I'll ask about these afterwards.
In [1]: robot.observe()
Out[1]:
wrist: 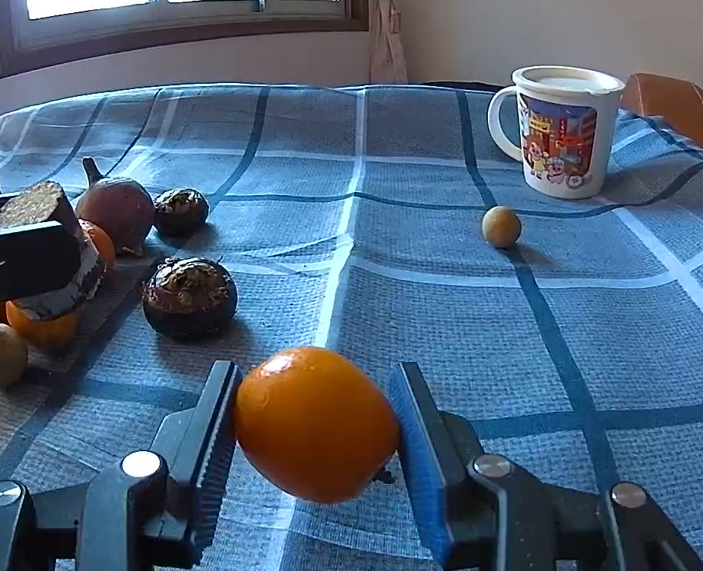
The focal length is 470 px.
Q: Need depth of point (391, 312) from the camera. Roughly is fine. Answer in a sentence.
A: Point (391, 312) appears at a camera distance of 22 cm.
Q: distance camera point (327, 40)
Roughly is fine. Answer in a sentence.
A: Measured from the camera, point (327, 40) is 202 cm away.
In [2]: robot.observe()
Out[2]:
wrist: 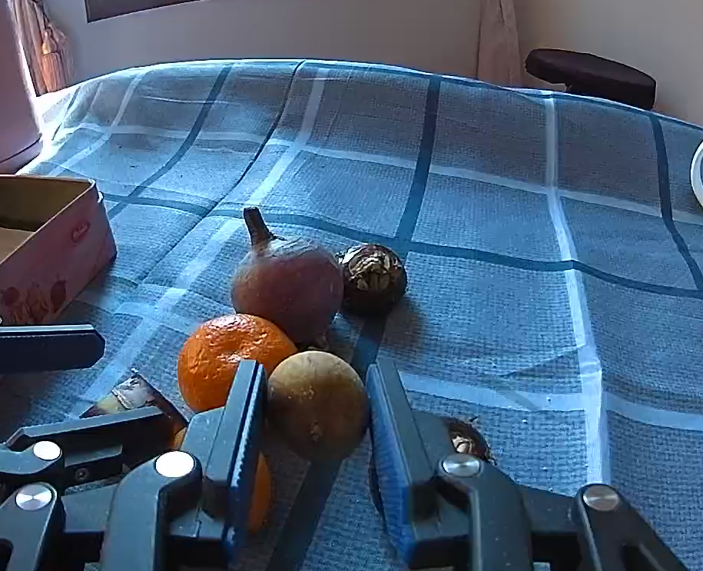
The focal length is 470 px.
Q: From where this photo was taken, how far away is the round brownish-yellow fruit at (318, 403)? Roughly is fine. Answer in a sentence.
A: The round brownish-yellow fruit at (318, 403) has a depth from the camera of 11 cm.
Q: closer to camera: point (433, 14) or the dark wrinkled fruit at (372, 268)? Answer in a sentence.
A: Of point (433, 14) and the dark wrinkled fruit at (372, 268), nearest the camera position is the dark wrinkled fruit at (372, 268).
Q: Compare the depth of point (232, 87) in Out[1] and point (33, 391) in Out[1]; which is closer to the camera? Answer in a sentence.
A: Between point (232, 87) in Out[1] and point (33, 391) in Out[1], the one more in the foreground is point (33, 391) in Out[1].
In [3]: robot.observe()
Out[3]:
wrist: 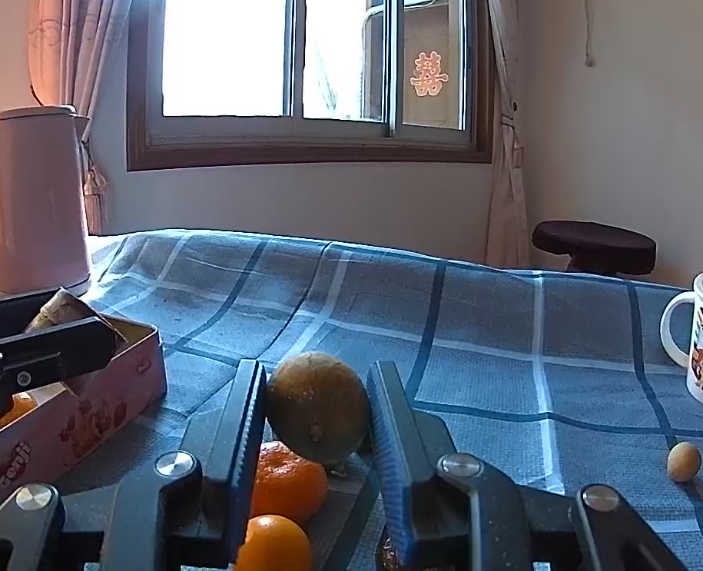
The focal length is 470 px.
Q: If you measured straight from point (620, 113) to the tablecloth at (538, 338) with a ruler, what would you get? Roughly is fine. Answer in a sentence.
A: From point (620, 113) to the tablecloth at (538, 338) it is 225 cm.
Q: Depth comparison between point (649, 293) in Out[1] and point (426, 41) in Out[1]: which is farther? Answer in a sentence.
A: Between point (649, 293) in Out[1] and point (426, 41) in Out[1], the one lying at greater depth is point (426, 41) in Out[1].
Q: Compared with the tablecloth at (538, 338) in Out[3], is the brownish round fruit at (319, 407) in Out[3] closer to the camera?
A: Yep
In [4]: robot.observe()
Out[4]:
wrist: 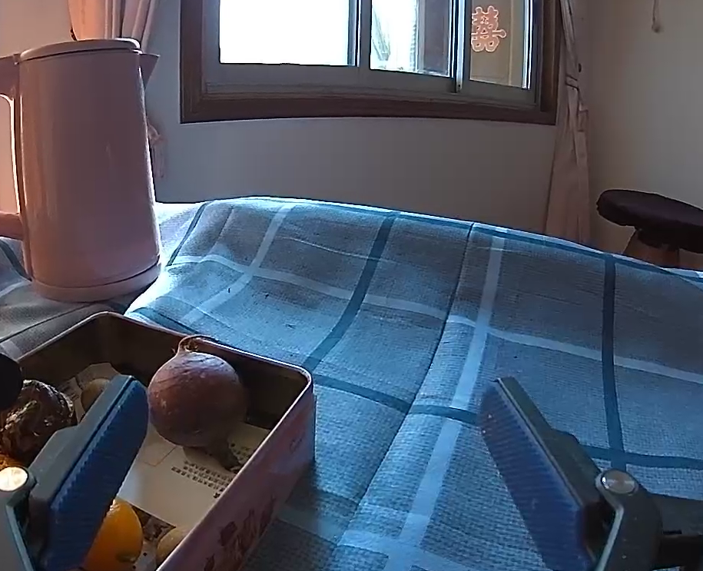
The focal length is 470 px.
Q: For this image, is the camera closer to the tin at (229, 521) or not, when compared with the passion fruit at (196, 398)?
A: Yep
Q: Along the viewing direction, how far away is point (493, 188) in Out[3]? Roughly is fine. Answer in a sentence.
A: The image puts point (493, 188) in Out[3] at a depth of 243 cm.
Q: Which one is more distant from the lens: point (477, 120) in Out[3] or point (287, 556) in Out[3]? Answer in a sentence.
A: When point (477, 120) in Out[3] and point (287, 556) in Out[3] are compared by camera distance, the farther is point (477, 120) in Out[3].
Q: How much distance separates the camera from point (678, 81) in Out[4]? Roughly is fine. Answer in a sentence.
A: Along the camera's viewing axis, point (678, 81) in Out[4] is 178 cm out.
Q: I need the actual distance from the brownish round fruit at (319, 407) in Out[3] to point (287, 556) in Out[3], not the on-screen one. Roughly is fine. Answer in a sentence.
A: The 3D distance between the brownish round fruit at (319, 407) in Out[3] and point (287, 556) in Out[3] comes to 11 cm.
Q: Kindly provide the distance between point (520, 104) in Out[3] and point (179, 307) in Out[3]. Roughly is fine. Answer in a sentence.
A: In the real scene, point (520, 104) in Out[3] and point (179, 307) in Out[3] are separated by 243 cm, point to point.
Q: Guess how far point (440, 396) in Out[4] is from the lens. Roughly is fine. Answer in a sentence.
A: In camera coordinates, point (440, 396) in Out[4] has a depth of 28 cm.
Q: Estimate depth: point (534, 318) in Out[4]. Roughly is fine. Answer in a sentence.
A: The distance from the camera to point (534, 318) in Out[4] comes out to 36 cm.
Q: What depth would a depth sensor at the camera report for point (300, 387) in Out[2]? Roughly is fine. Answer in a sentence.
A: Point (300, 387) in Out[2] has a depth from the camera of 11 cm.
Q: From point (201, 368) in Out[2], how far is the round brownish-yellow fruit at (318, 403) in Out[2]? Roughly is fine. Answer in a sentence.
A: The segment joining point (201, 368) in Out[2] and the round brownish-yellow fruit at (318, 403) in Out[2] has a length of 7 cm.
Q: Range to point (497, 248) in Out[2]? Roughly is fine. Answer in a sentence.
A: Point (497, 248) in Out[2] sits 28 cm from the camera.
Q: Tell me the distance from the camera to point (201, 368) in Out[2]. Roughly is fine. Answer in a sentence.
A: From where the picture was taken, point (201, 368) in Out[2] is about 16 cm away.
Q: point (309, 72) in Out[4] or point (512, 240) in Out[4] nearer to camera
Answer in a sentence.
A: Looking at point (309, 72) in Out[4] and point (512, 240) in Out[4], what sits nearer the lens is point (512, 240) in Out[4].
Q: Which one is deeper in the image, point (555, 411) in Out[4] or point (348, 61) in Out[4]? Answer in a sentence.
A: From the camera's viewpoint, the farther of point (348, 61) in Out[4] and point (555, 411) in Out[4] is point (348, 61) in Out[4].
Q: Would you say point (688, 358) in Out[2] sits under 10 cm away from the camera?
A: Nope
